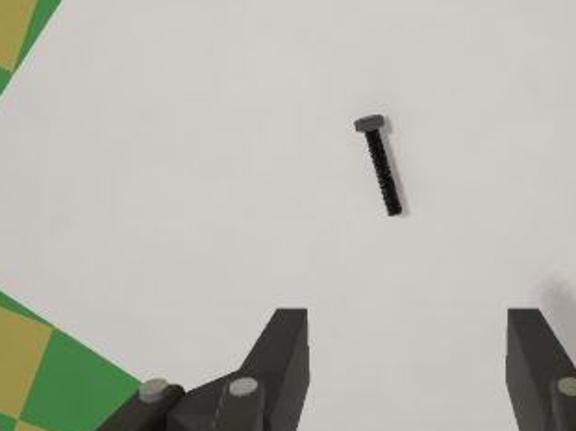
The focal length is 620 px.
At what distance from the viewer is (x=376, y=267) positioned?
322 millimetres

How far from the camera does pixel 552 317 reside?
31.4 centimetres

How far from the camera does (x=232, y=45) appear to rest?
299 mm

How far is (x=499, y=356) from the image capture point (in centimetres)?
32.6

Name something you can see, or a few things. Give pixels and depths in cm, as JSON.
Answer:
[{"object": "bolt", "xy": [380, 161], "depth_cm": 29.5}]

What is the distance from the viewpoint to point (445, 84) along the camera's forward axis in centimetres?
28.6

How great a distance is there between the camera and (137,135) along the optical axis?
1.055 ft

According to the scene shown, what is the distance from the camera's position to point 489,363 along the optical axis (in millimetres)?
328
